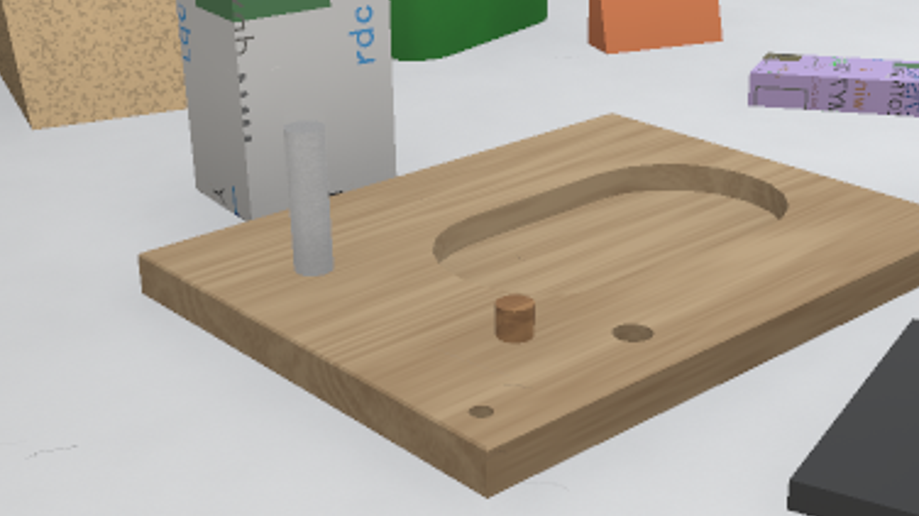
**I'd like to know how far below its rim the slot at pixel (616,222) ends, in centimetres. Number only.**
0.7

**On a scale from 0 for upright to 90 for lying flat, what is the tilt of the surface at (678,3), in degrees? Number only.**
19

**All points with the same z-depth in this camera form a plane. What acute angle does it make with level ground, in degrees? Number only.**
67

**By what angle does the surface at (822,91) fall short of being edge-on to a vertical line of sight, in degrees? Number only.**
1

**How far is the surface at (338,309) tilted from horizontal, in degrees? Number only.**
0

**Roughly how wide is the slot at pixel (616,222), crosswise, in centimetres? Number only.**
5.3

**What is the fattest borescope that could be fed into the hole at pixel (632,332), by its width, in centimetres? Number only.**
0.8

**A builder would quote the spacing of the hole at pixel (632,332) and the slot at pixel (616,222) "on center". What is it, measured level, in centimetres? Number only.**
6.0

